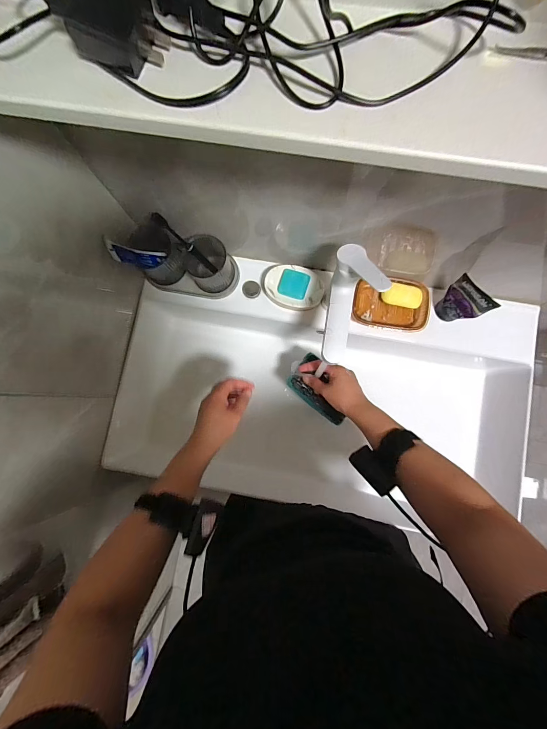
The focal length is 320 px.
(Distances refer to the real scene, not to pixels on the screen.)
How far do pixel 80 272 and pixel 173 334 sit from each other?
0.26m

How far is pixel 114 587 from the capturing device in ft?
1.11

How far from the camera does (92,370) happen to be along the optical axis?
0.56 m

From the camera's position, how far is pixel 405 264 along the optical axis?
61.6 centimetres

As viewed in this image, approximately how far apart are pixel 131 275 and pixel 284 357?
366mm

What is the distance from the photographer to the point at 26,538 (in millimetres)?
474

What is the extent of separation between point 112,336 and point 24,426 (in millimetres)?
219

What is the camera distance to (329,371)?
22.90 inches

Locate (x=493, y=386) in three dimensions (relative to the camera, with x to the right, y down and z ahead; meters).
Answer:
(0.479, 0.049, 0.694)

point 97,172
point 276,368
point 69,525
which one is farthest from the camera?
point 276,368

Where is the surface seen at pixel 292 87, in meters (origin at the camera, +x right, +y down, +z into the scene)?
(0.012, -0.173, 0.199)

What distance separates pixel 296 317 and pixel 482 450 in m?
0.49

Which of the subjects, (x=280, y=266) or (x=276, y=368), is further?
(x=276, y=368)

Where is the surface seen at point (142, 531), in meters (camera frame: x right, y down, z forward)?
(-0.158, 0.200, 0.383)

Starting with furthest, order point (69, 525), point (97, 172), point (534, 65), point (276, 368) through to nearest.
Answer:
point (276, 368) > point (69, 525) > point (97, 172) > point (534, 65)

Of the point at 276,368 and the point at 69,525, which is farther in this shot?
the point at 276,368

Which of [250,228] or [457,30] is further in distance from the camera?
[250,228]

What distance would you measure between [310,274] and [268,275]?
0.08 metres

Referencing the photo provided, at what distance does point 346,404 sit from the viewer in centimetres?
53.9

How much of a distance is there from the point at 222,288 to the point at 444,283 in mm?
431

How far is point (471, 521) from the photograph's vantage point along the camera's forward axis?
35.4cm

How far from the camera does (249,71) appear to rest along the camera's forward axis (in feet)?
0.67

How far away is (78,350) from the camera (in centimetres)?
51.5
